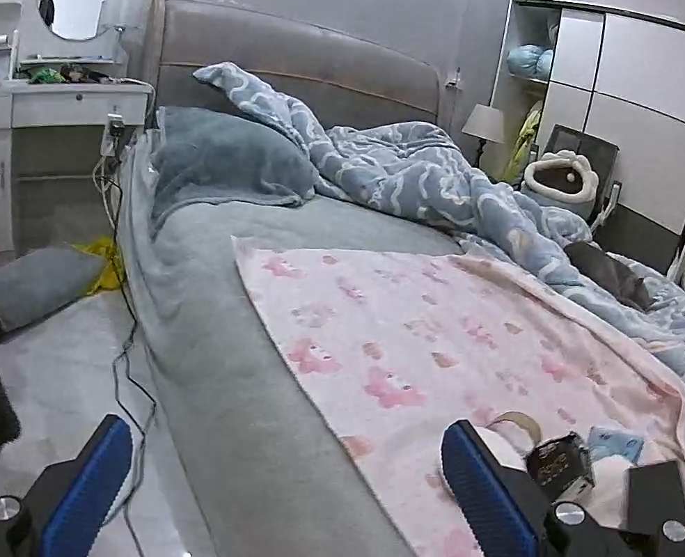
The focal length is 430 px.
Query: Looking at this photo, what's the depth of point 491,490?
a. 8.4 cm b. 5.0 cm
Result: a. 8.4 cm
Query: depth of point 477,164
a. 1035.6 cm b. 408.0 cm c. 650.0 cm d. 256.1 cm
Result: d. 256.1 cm
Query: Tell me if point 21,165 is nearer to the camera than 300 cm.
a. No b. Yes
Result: b. Yes
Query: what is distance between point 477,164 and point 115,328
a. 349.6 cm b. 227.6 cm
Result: b. 227.6 cm
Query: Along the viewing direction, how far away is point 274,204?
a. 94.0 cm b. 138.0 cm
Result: a. 94.0 cm
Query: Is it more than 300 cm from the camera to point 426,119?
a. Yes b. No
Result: b. No
